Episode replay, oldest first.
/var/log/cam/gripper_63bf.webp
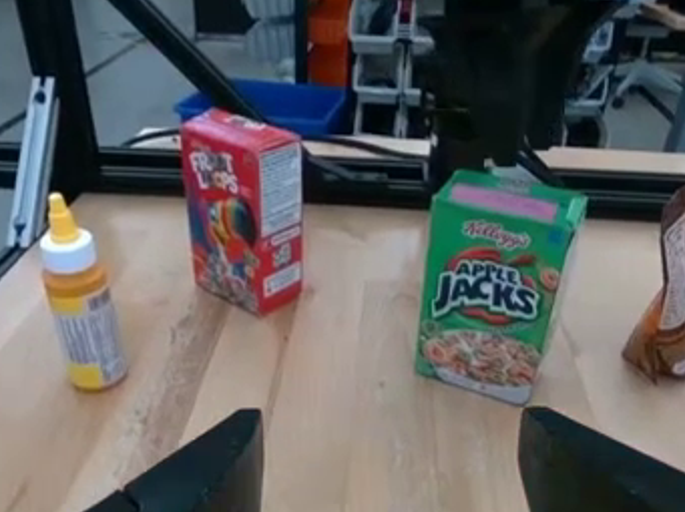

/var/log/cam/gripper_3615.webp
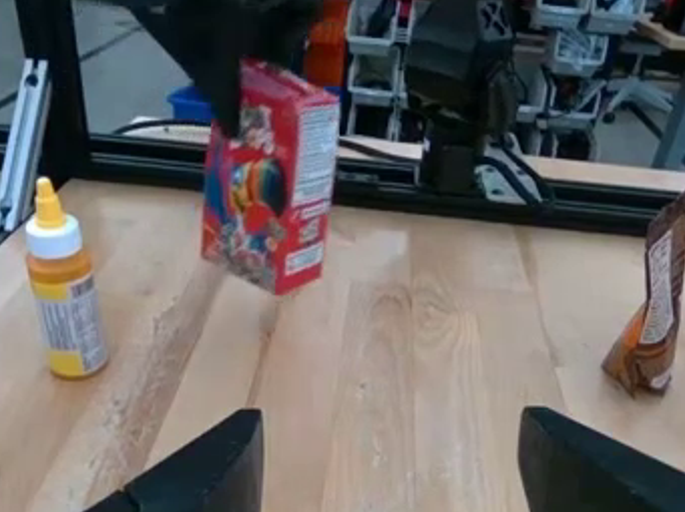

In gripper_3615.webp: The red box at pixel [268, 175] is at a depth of 377 mm.
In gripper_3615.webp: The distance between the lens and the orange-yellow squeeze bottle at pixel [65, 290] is 352 mm.
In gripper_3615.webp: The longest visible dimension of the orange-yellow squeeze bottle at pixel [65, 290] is 119 mm.
